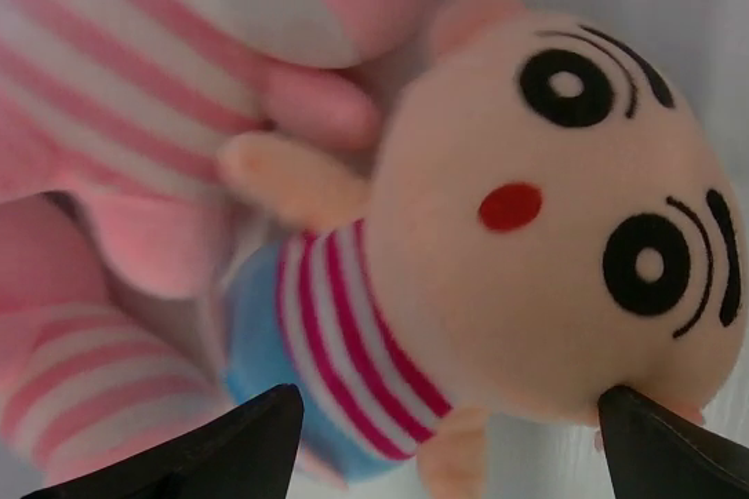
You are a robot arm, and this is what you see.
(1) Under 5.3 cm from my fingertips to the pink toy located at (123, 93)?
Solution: No.
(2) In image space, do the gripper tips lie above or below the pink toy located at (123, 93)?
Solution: Below.
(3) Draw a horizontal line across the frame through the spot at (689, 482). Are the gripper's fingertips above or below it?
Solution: Above.
